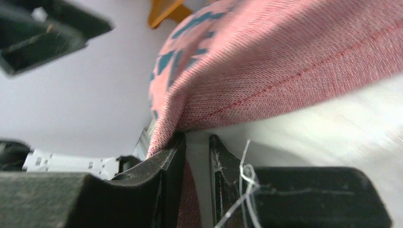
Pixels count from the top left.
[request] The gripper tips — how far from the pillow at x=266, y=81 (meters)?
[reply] 0.062
